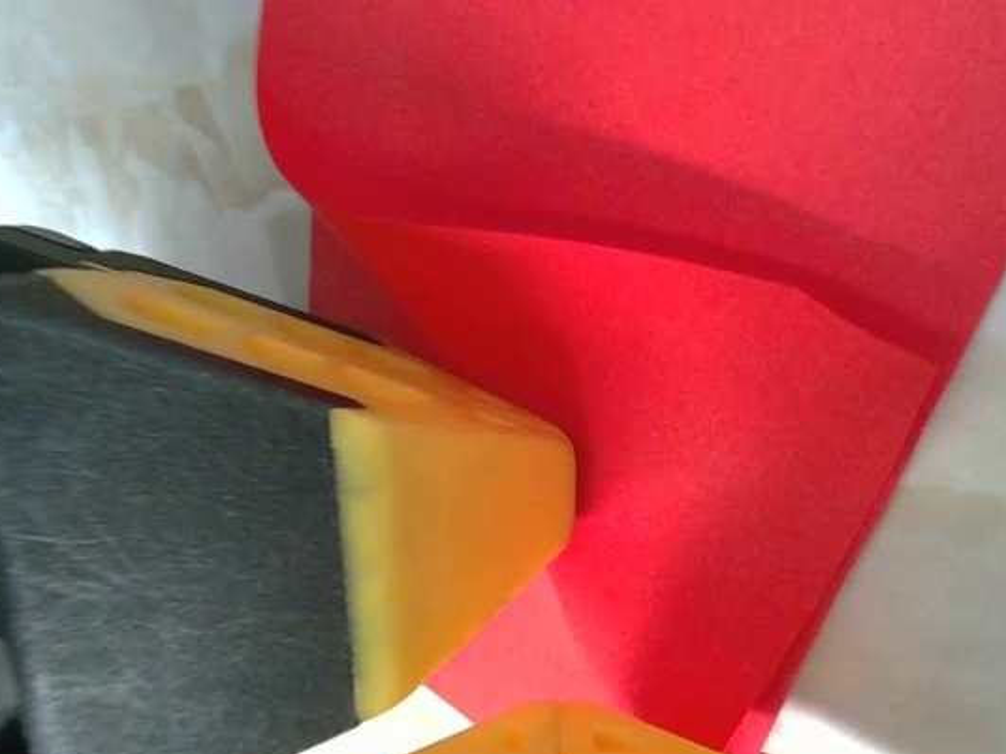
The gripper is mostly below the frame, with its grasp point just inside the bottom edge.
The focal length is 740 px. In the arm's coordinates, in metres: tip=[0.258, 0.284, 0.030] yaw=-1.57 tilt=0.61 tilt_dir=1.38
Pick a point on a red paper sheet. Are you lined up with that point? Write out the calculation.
Red paper sheet: at (715, 234)
Going straight down, the gripper lands at: (643, 658)
Offset right in the image ≈ 0.007 m
Offset up in the image ≈ 0.061 m
Image right, in the arm's axes = (cos(yaw), sin(yaw)) = (cos(-1.57), sin(-1.57)) = (0.001, -1.000)
Image up, in the arm's axes = (-sin(yaw), cos(yaw)) = (1.000, 0.001)
Move = offset right × image right + offset up × image up = 0.007 × (0.001, -1.000) + 0.061 × (1.000, 0.001) = (0.061, -0.007) m
Target = tip + move = (0.258, 0.284) + (0.061, -0.007) = (0.319, 0.277) m
Length of the move = √(0.061² + (-0.007)²) = 0.061 m
Lined up (within 0.02 m)? 0.061 ≥ 0.02, so no
